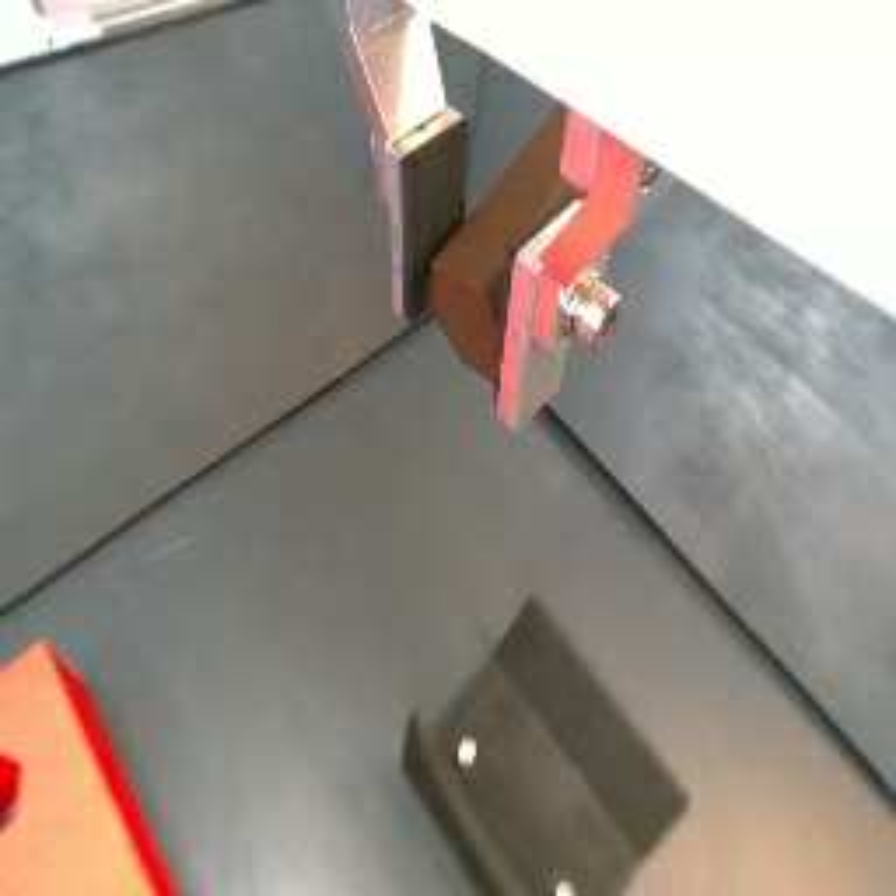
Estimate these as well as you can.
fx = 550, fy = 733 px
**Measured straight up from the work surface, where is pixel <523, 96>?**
110 mm

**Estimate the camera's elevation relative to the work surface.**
342 mm

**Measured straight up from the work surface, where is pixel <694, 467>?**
40 mm

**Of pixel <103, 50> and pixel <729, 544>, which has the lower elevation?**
pixel <729, 544>

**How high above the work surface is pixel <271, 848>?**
0 mm

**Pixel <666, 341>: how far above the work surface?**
70 mm

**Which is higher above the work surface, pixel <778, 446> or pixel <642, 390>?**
pixel <778, 446>

